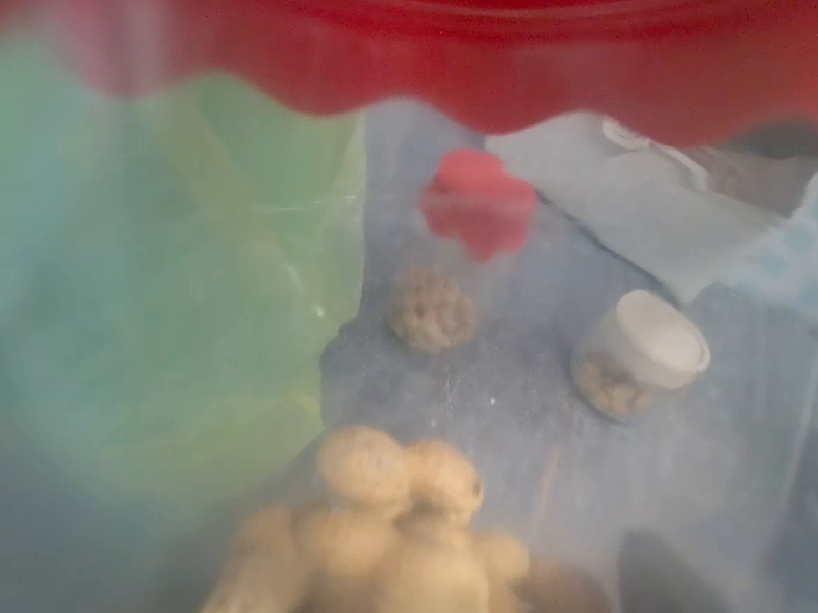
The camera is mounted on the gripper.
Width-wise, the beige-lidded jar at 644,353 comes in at 0.094 metres.
